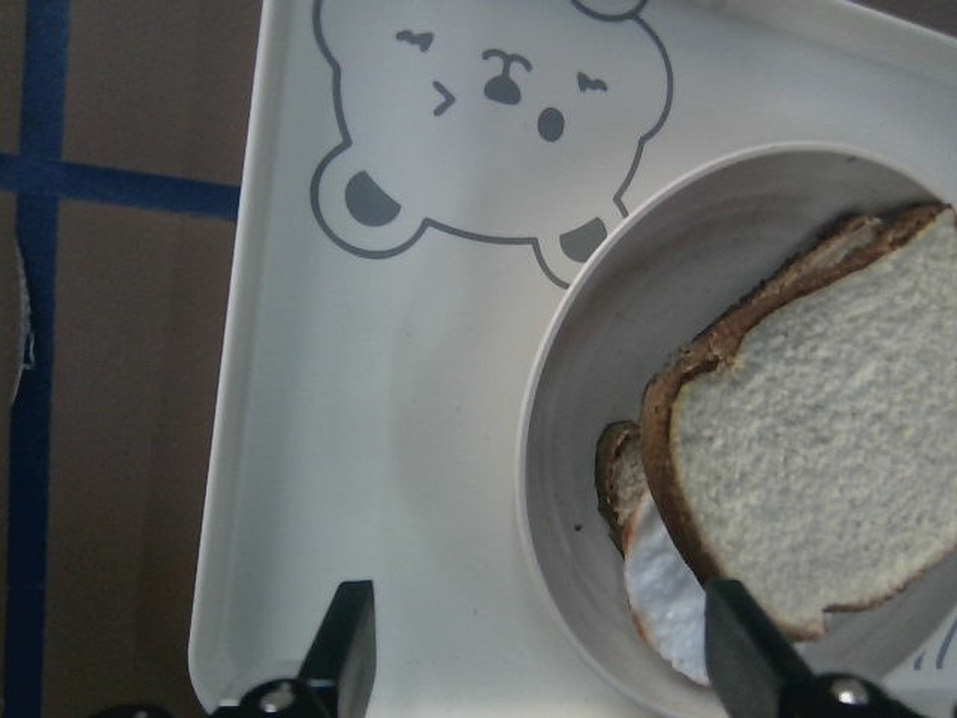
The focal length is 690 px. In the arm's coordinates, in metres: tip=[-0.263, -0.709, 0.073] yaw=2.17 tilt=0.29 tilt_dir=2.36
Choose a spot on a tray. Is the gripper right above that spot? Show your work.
Tray: pixel (404, 419)
Where the gripper would land: (461, 525)
Error right in the image ≈ -0.018 m
Error up in the image ≈ 0.037 m
Image right, in the arm's axes = (cos(yaw), sin(yaw)) = (cos(2.17), sin(2.17)) = (-0.564, 0.826)
Image up, in the arm's axes = (-sin(yaw), cos(yaw)) = (-0.826, -0.564)
Move = error right × image right + error up × image up = -0.018 × (-0.564, 0.826) + 0.037 × (-0.826, -0.564) = (-0.020, -0.036) m
New position = tip + move = (-0.263, -0.709) + (-0.020, -0.036) = (-0.283, -0.745) m
Distance to move = √((-0.020)² + (-0.036)²) = 0.041 m
Lined up (within 0.02 m)? 0.041 ≥ 0.02, so no
